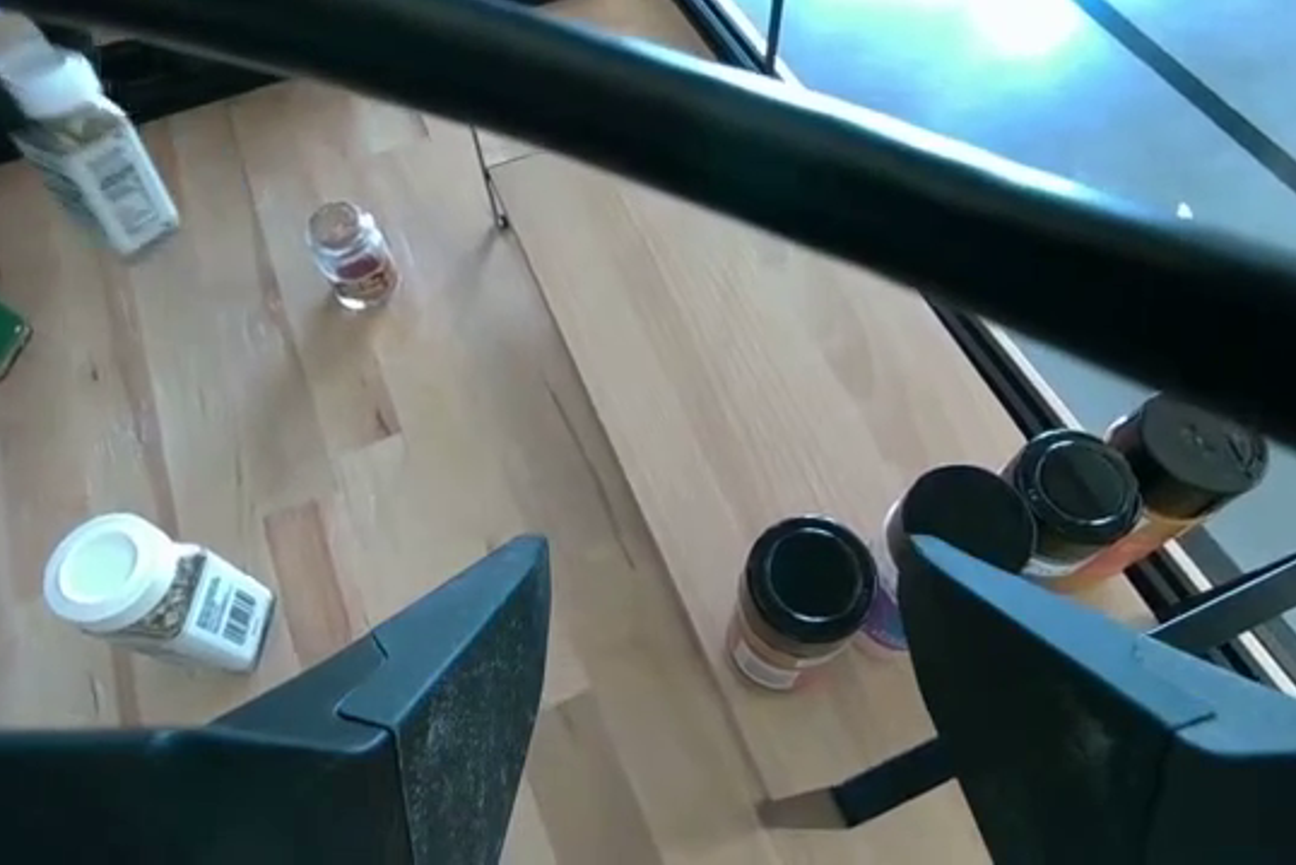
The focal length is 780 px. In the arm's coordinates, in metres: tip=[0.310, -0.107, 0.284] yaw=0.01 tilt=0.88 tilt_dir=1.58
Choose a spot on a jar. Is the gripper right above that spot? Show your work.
Jar: pixel (155, 589)
Going straight down, the gripper lands at: (684, 786)
Offset right in the picture ≈ -0.214 m
Offset up in the picture ≈ 0.063 m
Picture right, in the arm's axes = (cos(yaw), sin(yaw)) = (cos(0.01), sin(0.01)) = (1.000, 0.010)
Picture up, in the arm's axes = (-sin(yaw), cos(yaw)) = (-0.010, 1.000)
Move = offset right × picture right + offset up × picture up = -0.214 × (1.000, 0.010) + 0.063 × (-0.010, 1.000) = (-0.215, 0.061) m
Goal = tip + move = (0.310, -0.107) + (-0.215, 0.061) = (0.095, -0.046) m
Length of the move = √((-0.215)² + 0.061²) = 0.223 m
Lined up (within 0.02 m)? 0.223 ≥ 0.02, so no
